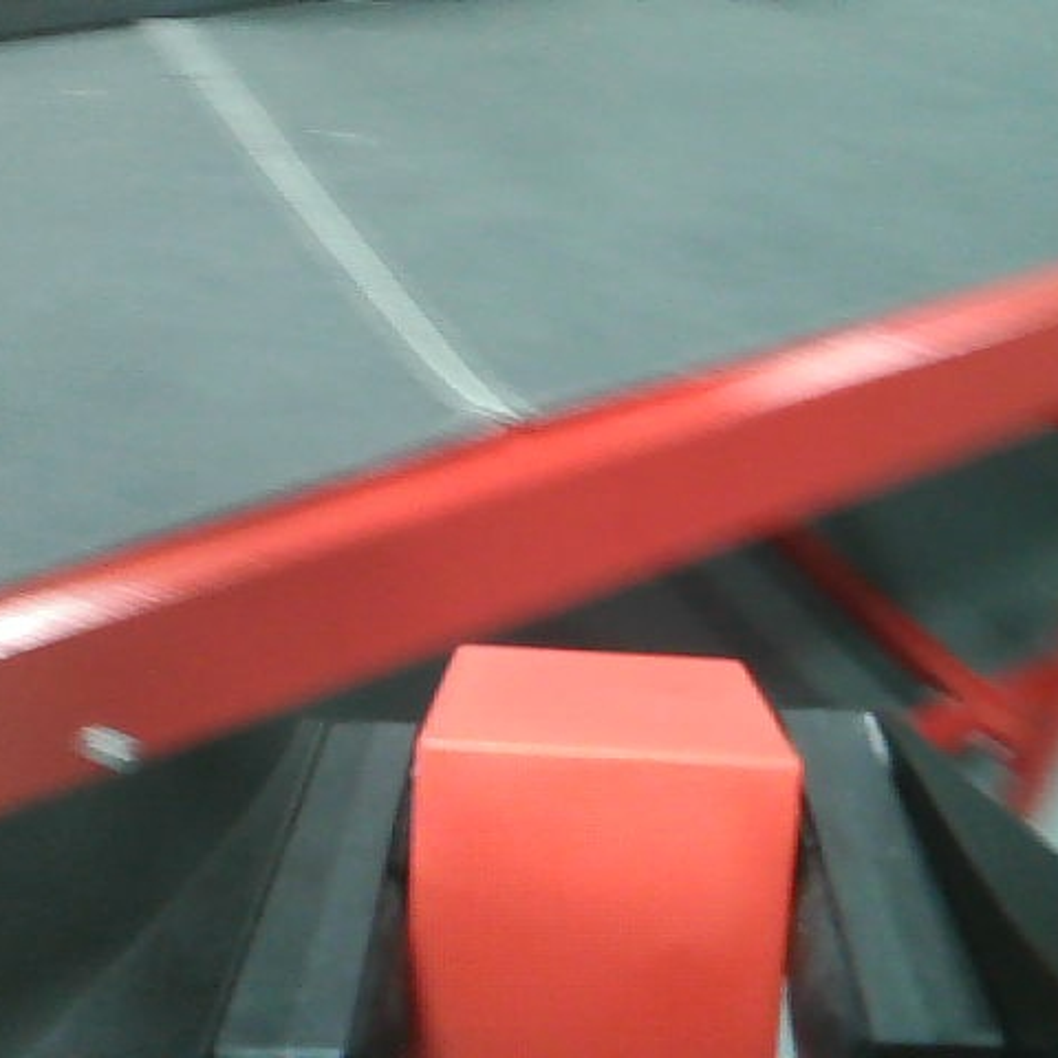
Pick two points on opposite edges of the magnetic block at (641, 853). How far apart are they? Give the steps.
Actual size ≈ 3.3 cm
Opposite edges: (411, 853), (794, 853)
Apparent size = 794 - 411 = 383 px
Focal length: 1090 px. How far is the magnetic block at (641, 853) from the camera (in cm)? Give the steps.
Depth = focal length * actual size / apparent size = 1090 * 3.3 / 383 = 9.4 cm
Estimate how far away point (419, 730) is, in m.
0.106
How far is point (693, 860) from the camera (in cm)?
9.2
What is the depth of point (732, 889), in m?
0.096
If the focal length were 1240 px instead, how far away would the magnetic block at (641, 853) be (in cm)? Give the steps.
Depth = focal length * actual size / apparent size = 1240 * 3.3 / 383 = 10.7 cm
